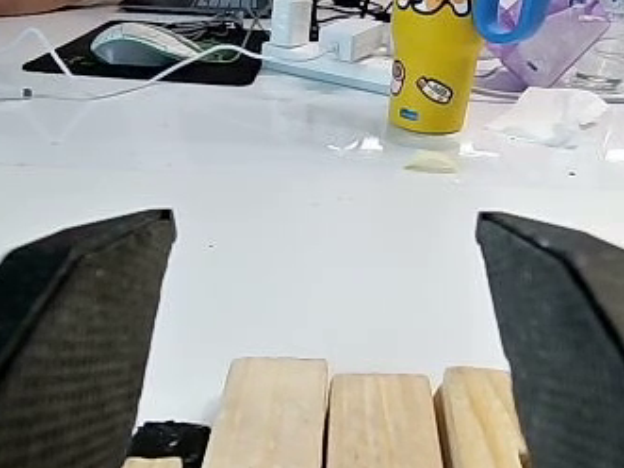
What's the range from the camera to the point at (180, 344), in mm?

Somewhere near 247 mm.

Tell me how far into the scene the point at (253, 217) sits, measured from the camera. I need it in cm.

It's about 34.3 cm away.

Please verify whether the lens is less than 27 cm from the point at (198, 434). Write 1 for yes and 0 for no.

1

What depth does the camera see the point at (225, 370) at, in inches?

9.2 in from the camera.

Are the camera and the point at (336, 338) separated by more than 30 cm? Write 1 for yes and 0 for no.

0

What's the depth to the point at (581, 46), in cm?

Estimated at 55.9 cm.

